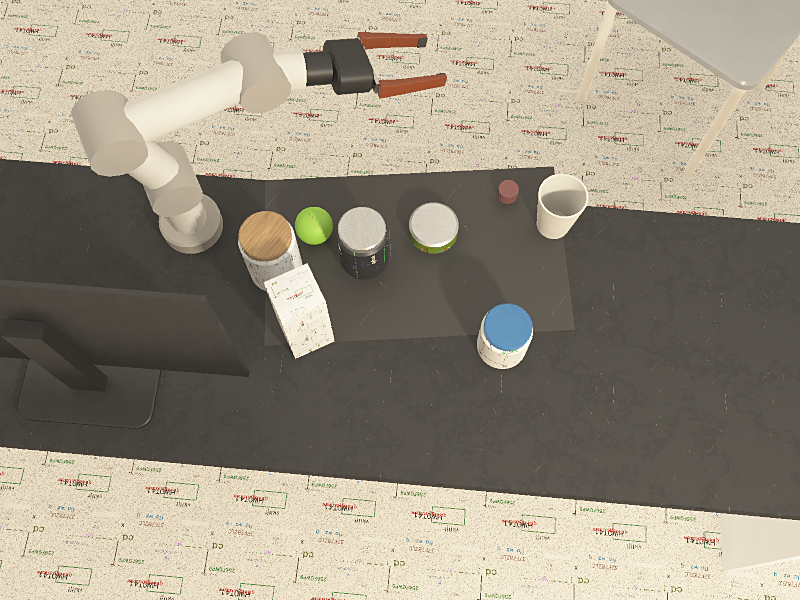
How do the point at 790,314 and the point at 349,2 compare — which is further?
the point at 349,2

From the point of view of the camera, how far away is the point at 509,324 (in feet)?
4.496

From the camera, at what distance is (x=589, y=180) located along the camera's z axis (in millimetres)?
2531

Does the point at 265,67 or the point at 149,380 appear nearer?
the point at 265,67

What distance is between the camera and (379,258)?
1446 millimetres

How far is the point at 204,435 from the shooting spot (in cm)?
141.5

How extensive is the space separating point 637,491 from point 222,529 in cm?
117.4

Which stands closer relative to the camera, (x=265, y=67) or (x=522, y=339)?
(x=265, y=67)

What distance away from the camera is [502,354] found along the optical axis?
1376mm

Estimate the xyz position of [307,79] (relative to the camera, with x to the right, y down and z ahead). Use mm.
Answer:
(-139, -331, 1327)

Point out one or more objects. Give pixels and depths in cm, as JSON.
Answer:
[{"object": "can", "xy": [433, 227], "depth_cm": 150.6}, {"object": "monitor", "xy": [106, 337], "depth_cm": 123.6}]

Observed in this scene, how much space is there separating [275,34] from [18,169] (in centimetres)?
130.1

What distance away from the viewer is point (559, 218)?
1.436m

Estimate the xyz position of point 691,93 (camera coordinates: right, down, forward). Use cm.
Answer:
(86.9, -61.6, 263.4)

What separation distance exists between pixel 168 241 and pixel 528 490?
72.6 cm

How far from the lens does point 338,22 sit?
272.7 centimetres

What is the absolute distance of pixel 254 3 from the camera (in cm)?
275.3

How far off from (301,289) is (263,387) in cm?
22.6
